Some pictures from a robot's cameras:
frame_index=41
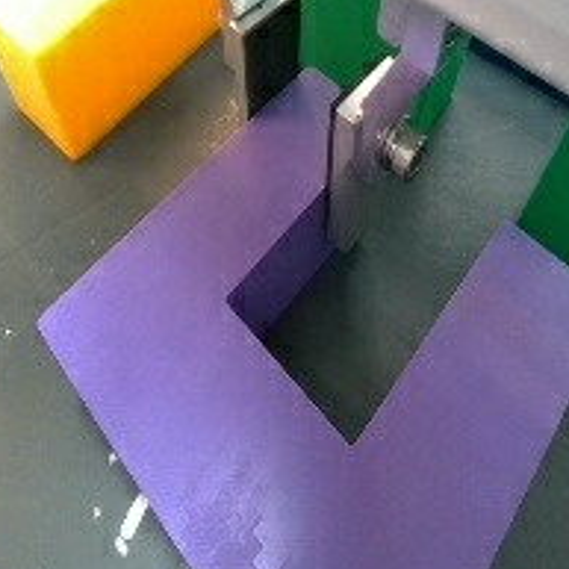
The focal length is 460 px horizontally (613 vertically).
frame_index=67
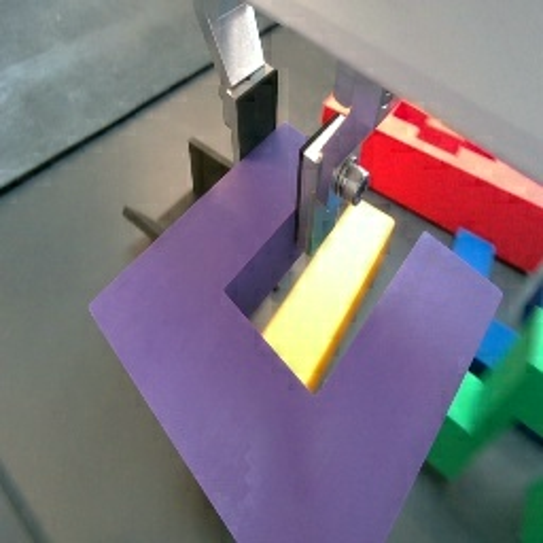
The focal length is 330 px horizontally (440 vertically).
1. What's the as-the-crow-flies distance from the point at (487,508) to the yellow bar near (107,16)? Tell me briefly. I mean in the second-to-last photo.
About 15.7 cm.
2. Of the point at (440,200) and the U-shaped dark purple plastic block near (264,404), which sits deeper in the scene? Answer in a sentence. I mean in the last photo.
The point at (440,200) lies farther out.
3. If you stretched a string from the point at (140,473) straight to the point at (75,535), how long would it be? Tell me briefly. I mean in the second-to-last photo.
Estimated: 3.2 cm.
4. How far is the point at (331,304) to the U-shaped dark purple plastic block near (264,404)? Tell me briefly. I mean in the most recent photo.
Best guess: 14.3 cm.
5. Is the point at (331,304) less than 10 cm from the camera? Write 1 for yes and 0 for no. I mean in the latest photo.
0
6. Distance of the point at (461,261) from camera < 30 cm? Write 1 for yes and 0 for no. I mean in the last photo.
1
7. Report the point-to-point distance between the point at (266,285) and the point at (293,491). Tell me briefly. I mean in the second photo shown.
Roughly 6.9 cm in a straight line.
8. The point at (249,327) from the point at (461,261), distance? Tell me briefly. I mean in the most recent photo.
8.1 cm
